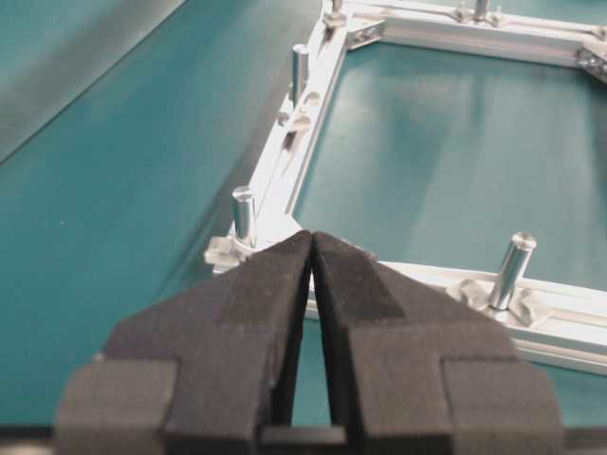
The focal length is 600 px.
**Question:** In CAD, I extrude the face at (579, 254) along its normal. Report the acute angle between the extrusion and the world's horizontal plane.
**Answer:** 90°.

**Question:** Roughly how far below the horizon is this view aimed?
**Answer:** 47°.

